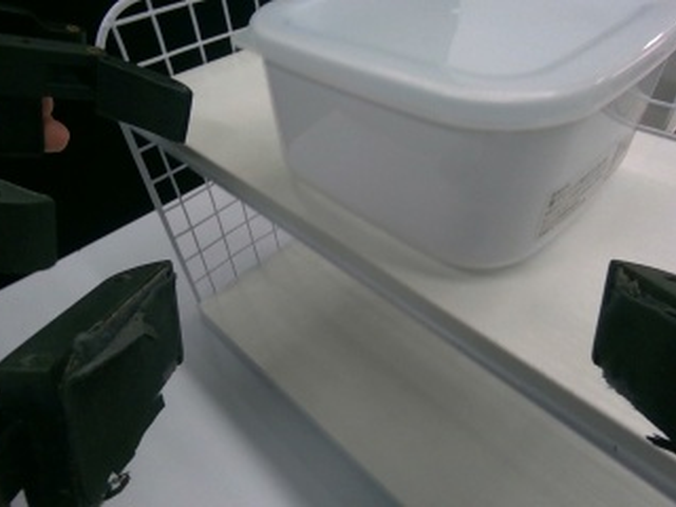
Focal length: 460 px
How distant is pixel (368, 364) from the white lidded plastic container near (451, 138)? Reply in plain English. The white lidded plastic container near (451, 138) and pixel (368, 364) are 255 millimetres apart.
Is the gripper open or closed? It's open.
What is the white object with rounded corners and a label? It's a lidded container.
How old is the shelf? I can't tell the shelf's age from a photo.
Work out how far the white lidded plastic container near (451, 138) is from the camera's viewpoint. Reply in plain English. From the viewpoint of this photo, the white lidded plastic container near (451, 138) is 119 millimetres away.
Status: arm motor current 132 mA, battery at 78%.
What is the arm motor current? 132 mA
